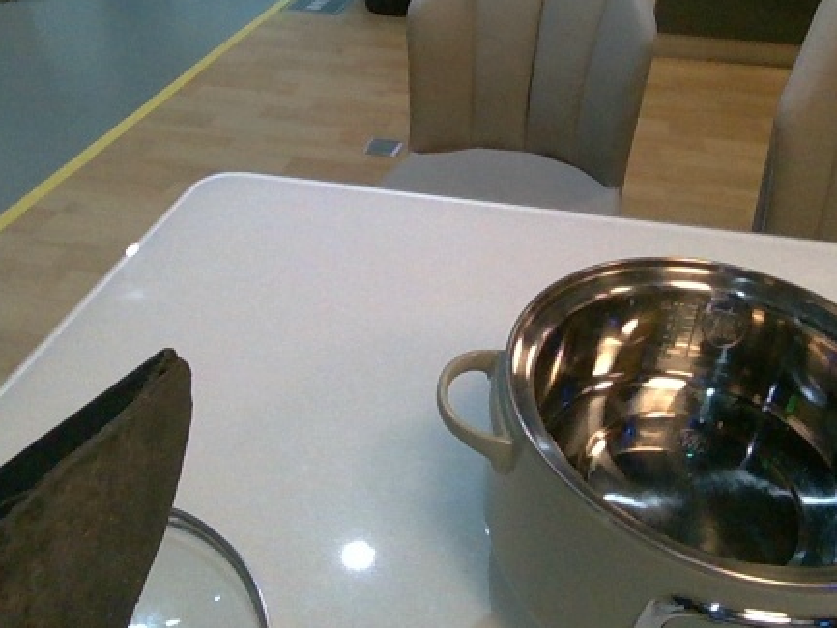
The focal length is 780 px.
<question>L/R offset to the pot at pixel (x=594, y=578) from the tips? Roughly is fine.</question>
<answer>right 6 cm</answer>
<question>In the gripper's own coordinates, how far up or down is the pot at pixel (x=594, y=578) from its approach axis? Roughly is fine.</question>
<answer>down 24 cm</answer>
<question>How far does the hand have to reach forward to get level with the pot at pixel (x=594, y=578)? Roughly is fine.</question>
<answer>14 cm</answer>
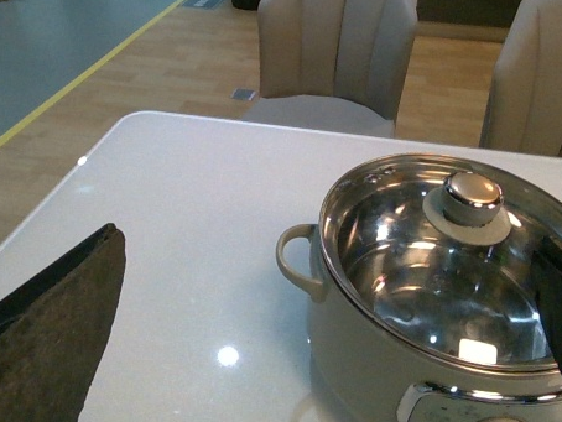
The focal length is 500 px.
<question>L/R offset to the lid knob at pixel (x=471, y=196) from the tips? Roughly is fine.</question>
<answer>right 14 cm</answer>
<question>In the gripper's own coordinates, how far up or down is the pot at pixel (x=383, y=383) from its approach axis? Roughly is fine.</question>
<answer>down 25 cm</answer>
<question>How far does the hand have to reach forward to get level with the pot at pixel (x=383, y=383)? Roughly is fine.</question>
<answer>14 cm</answer>
